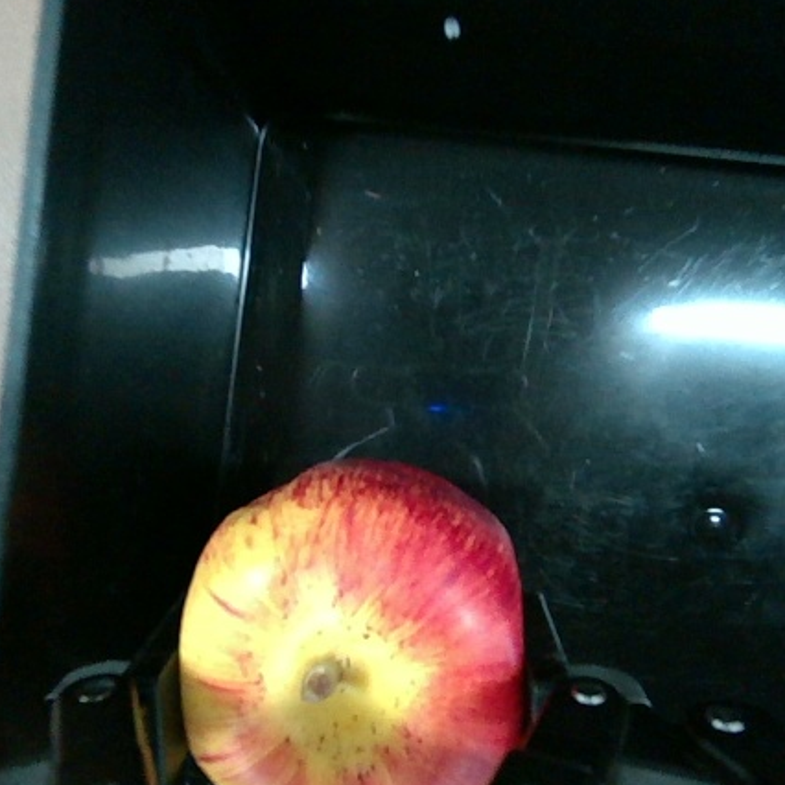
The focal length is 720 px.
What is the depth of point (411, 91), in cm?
19.6
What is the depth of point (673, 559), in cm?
21.0
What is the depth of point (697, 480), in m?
0.210
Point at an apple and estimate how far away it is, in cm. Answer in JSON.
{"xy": [354, 623], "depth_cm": 11.9}
